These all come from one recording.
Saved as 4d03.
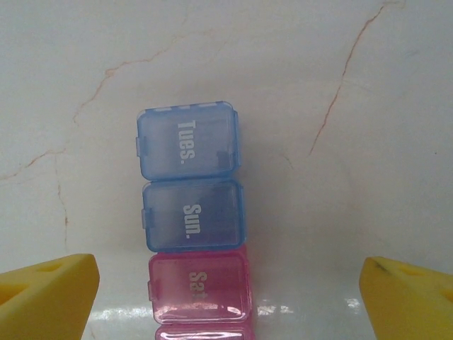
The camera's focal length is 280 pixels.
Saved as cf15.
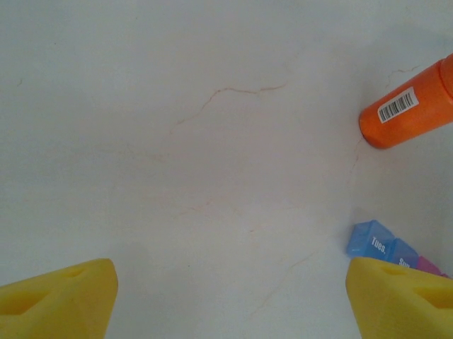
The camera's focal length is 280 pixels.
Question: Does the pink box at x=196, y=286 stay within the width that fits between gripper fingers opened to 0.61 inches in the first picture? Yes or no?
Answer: no

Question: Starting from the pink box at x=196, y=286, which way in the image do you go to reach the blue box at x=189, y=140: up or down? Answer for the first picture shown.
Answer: up

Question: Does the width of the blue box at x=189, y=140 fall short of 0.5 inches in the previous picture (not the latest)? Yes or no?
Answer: no

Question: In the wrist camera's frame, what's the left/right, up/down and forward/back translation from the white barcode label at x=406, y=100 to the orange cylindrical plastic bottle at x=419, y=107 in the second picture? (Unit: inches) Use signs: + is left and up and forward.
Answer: [-0.2, -0.3, -0.3]

